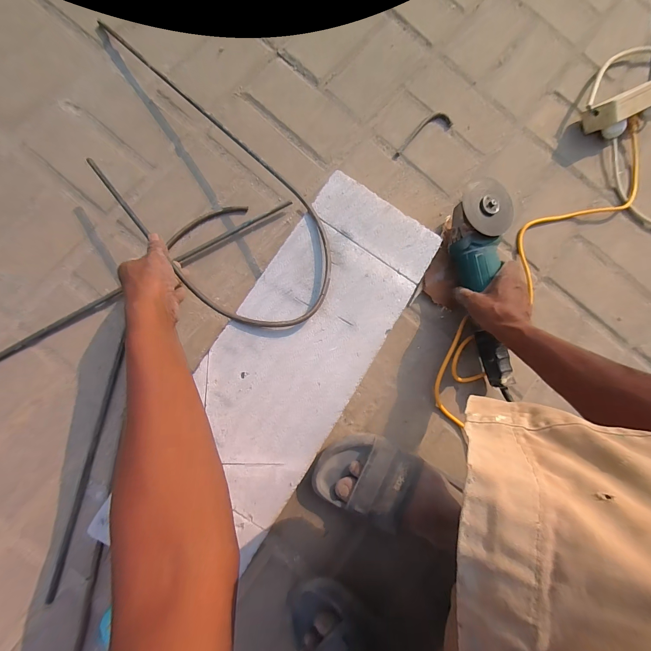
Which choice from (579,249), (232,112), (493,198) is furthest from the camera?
(579,249)

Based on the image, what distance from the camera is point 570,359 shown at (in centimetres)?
33.1

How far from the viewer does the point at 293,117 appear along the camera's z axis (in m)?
0.513

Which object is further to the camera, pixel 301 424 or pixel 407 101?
pixel 407 101

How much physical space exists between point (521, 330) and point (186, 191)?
0.544 metres

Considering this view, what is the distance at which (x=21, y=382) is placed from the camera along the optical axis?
0.437 metres

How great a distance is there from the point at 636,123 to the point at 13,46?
3.524ft

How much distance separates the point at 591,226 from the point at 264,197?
2.012 ft

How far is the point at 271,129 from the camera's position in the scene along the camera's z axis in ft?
1.657

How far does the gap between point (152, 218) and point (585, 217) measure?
0.779m

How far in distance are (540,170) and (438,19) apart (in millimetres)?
337

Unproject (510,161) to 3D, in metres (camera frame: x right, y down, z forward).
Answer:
(0.342, -0.303, 0.542)

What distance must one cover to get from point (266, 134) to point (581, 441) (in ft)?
1.877

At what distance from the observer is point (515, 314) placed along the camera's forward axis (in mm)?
407

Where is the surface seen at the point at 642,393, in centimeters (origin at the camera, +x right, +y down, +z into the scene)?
(28.7, 6.2, 26.6)

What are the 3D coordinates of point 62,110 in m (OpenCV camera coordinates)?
(-0.414, -0.339, 0.462)

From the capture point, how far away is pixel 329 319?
1.399ft

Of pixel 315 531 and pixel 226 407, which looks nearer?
pixel 226 407

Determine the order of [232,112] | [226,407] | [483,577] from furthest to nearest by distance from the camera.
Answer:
[232,112] → [226,407] → [483,577]

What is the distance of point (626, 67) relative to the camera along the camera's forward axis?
0.582m

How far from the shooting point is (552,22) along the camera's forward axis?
568 millimetres

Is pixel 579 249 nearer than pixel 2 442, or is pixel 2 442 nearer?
pixel 2 442

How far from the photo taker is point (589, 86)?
55.7 centimetres
